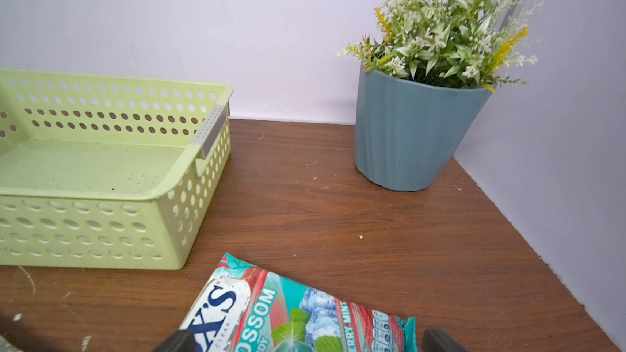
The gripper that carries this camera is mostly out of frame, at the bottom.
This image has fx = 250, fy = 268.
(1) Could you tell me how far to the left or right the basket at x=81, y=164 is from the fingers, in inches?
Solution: 10.9in to the left
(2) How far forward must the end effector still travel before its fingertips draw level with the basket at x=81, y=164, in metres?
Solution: 0.239m
